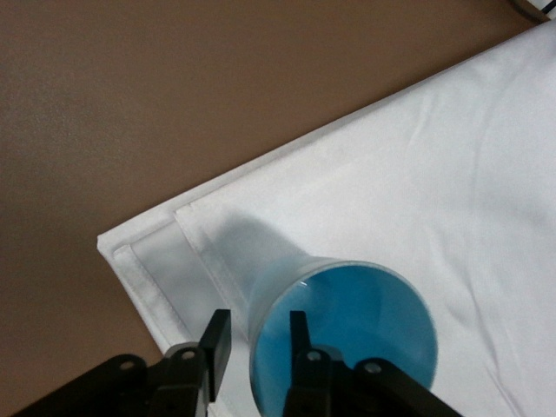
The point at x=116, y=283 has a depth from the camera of 7.9 inches.
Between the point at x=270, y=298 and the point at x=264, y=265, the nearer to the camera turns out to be the point at x=270, y=298.
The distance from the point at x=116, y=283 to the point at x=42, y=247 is 1.8 inches.
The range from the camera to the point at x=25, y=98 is 7.5 inches.
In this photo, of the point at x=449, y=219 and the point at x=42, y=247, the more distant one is the point at x=449, y=219.
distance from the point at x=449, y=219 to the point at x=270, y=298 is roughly 6.4 inches
